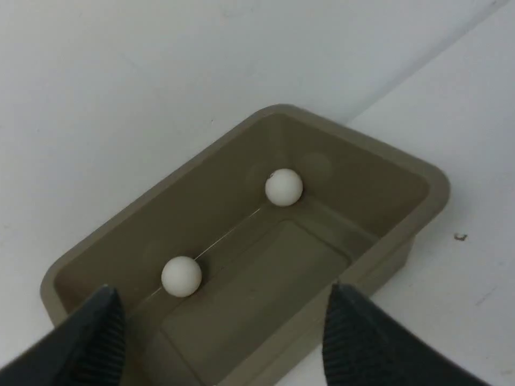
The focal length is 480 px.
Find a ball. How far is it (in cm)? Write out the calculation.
Location: (181, 274)
Edges: (172, 295), (190, 258)
Apparent size = sqrt((190 - 172)^2 + (295 - 258)^2) = 41 px
Real size ≈ 4.0 cm
Distance from the camera = focal length * real size / apparent size = 480 * 4.0 / 41 = 46.8 cm
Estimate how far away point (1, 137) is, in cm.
38.8
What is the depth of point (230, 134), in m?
0.490
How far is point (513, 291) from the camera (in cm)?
39.9
